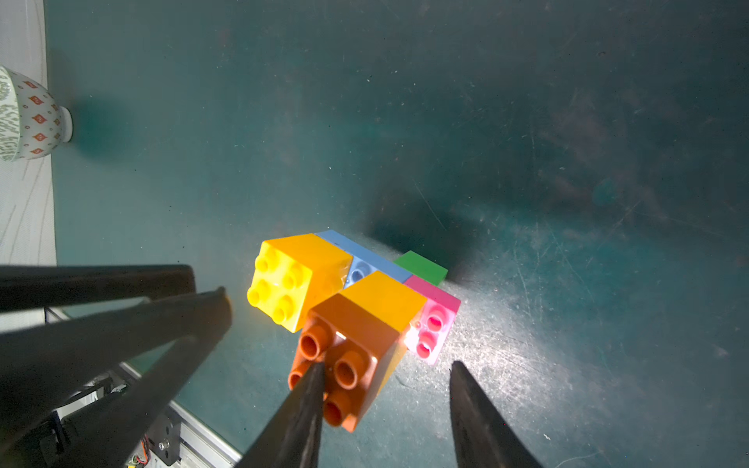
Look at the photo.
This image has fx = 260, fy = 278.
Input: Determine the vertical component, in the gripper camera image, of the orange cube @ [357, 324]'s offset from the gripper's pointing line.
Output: Move 2.0 cm up.
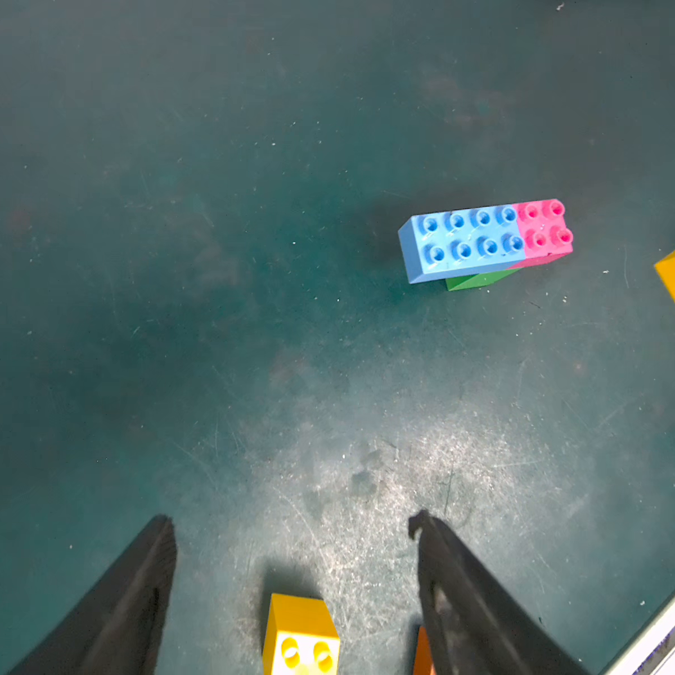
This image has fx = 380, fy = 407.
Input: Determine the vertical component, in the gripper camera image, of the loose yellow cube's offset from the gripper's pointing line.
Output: Move 11.6 cm down.
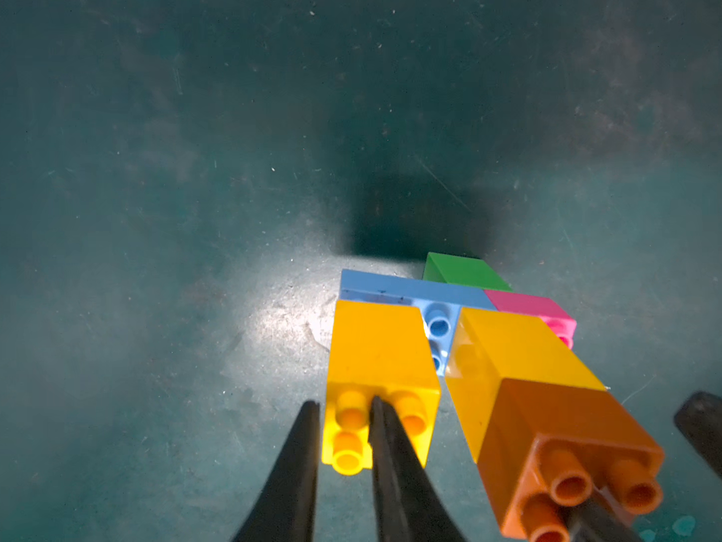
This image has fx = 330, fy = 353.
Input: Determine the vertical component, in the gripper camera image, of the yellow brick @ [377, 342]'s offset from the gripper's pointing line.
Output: Move 1.2 cm up.
